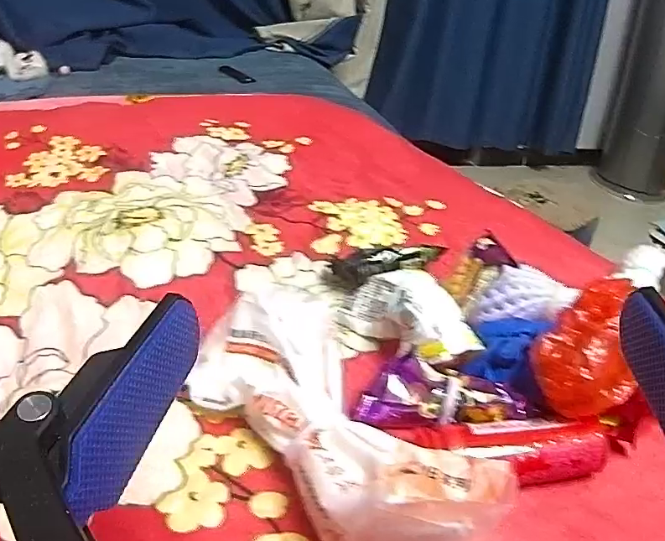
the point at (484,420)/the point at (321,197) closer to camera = the point at (484,420)
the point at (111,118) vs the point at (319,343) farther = the point at (111,118)
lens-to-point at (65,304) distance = 28.6cm
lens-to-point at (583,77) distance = 207.4cm
